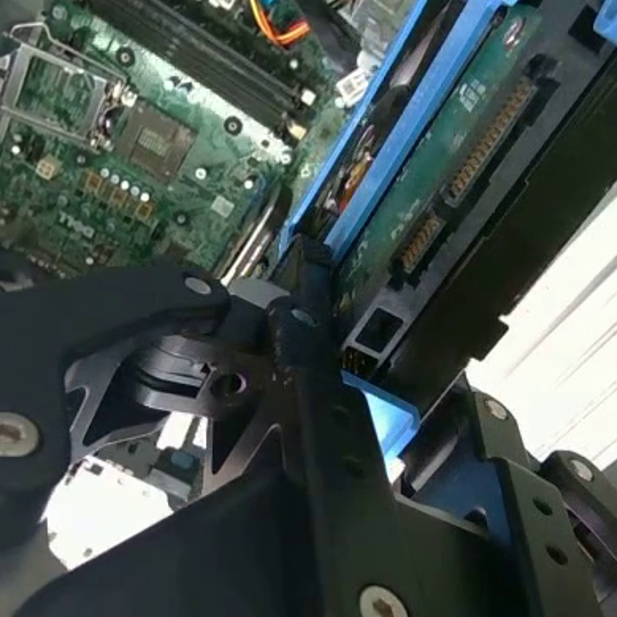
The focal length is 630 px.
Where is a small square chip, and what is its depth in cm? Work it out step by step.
Pixel: (156, 143)
Edge pixels: (125, 128), (184, 159)
Span in the image = sqrt((184 - 125)**2 + (159 - 128)**2) = 67 px
Real span ~ 4.1 cm
Distance = focal length * real span / span in the image = 630 * 4.1 / 67 = 38.6 cm
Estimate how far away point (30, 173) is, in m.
0.421
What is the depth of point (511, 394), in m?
0.515
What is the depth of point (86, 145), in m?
0.403
